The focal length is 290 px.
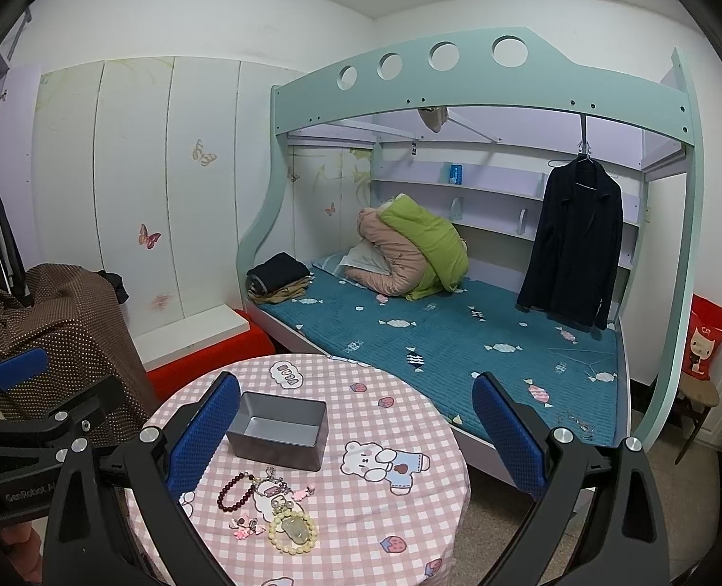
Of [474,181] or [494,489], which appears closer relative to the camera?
[494,489]

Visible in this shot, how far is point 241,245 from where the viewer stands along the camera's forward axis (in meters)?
1.560

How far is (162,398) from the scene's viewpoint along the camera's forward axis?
105.3 centimetres

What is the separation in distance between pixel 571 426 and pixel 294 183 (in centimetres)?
187.0

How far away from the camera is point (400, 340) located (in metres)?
1.231

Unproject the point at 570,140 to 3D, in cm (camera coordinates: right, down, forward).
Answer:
(120.7, -87.5, 116.7)

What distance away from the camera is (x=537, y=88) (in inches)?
21.65

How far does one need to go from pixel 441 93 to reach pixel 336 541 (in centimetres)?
114.1

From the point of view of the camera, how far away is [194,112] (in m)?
1.100

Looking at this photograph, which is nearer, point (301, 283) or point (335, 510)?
point (335, 510)

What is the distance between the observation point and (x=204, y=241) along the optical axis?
54.96 inches

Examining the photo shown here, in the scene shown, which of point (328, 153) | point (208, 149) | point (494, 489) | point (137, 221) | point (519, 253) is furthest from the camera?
point (328, 153)

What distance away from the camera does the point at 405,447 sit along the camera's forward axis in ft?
1.381

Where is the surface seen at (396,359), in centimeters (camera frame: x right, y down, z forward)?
(14.0, 25.9, 110.1)

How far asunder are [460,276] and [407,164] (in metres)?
0.946

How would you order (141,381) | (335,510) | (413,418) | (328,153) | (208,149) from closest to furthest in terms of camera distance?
(335,510)
(413,418)
(141,381)
(208,149)
(328,153)

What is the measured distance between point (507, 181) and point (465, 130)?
1.427 ft

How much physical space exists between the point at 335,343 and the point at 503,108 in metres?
1.691

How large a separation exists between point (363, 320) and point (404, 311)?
241 mm

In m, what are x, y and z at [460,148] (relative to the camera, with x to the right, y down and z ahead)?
(0.668, -0.961, 1.680)

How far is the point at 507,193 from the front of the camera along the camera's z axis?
4.858 feet

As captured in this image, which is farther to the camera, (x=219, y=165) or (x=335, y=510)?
(x=219, y=165)

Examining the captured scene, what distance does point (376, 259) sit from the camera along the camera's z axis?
168.9 centimetres
